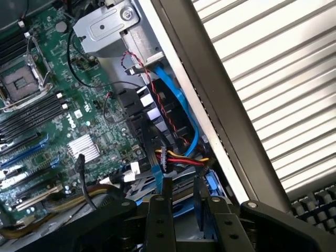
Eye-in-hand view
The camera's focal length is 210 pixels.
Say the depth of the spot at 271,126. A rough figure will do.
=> The camera is 37 cm from the spot at 271,126.
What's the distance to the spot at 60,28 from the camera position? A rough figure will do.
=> 35 cm, roughly.
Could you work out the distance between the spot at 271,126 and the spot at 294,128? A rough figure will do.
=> They're about 4 cm apart.
